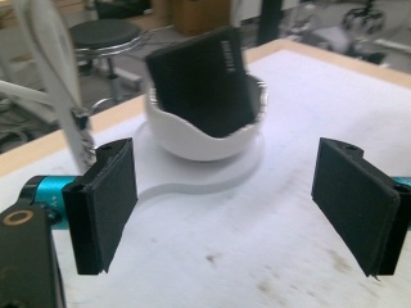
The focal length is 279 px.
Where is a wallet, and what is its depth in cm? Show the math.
Location: (202, 77)
Edge pixels: (158, 102), (246, 75)
Size in pixels = sqrt((246 - 158)^2 + (102 - 75)^2) = 92 px
Physical size: about 9.9 cm
Distance from the camera = focal length * physical size / size in pixels = 279 * 9.9 / 92 = 30.0 cm
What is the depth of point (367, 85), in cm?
50.0
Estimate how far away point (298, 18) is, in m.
2.644
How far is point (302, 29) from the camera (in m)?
2.448
